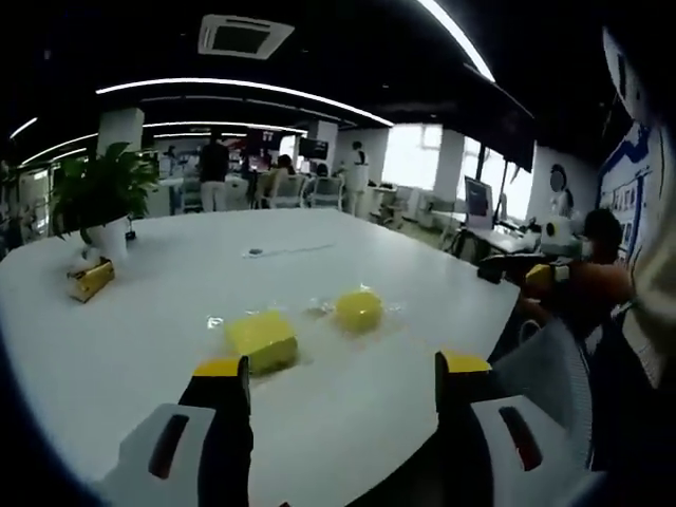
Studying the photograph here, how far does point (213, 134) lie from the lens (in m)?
2.208

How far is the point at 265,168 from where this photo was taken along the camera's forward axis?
330.8cm

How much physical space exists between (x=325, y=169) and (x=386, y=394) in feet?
10.840

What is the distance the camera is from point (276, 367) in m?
0.264

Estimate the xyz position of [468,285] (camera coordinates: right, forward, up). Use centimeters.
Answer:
(38.0, 59.4, -9.7)

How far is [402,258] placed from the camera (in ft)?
2.408

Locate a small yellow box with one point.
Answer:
(91,279)

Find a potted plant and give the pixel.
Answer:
[100, 195]

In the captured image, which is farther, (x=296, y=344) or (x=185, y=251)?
(x=185, y=251)

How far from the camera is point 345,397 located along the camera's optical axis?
0.236 meters

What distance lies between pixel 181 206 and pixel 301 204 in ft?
5.749

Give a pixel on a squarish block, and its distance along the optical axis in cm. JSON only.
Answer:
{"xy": [261, 339], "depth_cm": 25.7}

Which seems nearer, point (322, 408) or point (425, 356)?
point (322, 408)

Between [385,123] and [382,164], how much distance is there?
3.788 ft

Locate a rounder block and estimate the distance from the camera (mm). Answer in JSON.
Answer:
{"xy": [359, 310], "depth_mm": 362}

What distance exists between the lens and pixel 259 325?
0.924 ft

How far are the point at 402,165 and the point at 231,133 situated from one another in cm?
482.1

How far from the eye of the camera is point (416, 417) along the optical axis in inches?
8.26

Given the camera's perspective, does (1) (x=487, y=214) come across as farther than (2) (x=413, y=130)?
No

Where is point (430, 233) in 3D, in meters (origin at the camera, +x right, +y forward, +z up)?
(1.859, 4.469, 0.414)

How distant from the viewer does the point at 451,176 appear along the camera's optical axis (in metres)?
4.423
